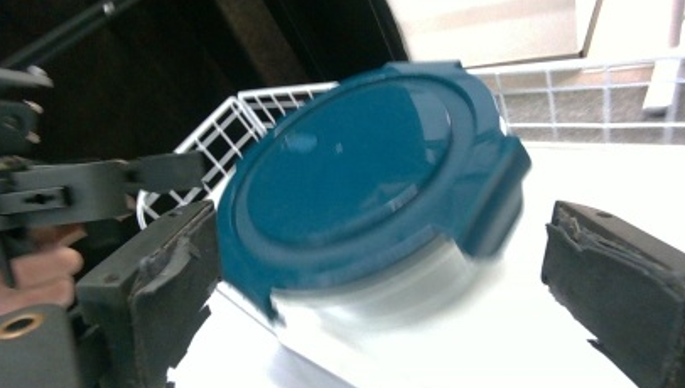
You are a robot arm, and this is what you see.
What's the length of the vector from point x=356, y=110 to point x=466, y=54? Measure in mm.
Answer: roughly 1841 mm
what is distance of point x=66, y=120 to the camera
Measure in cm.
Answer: roughly 97.5 cm
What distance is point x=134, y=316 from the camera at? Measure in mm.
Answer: roughly 64 mm
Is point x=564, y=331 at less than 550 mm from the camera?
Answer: yes
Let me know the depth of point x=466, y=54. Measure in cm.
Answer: roughly 181.9 cm
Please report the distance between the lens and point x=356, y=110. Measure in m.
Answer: roughly 0.209 m
